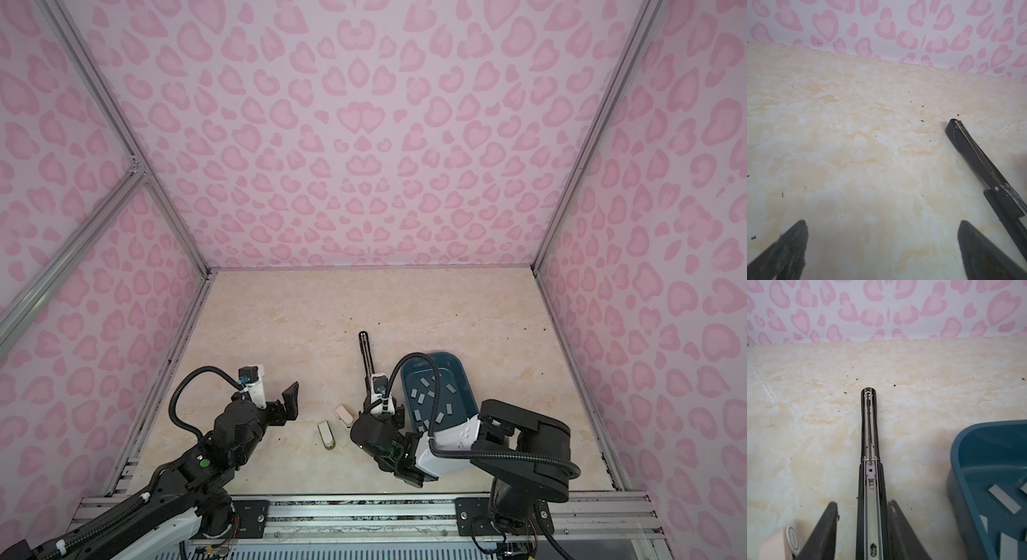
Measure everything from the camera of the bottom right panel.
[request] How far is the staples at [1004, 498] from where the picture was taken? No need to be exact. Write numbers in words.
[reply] eight inches
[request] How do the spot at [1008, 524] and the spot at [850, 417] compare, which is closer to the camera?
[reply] the spot at [1008, 524]
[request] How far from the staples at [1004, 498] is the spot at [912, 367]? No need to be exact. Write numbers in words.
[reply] eleven inches
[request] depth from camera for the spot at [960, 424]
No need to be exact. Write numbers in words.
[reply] eleven inches
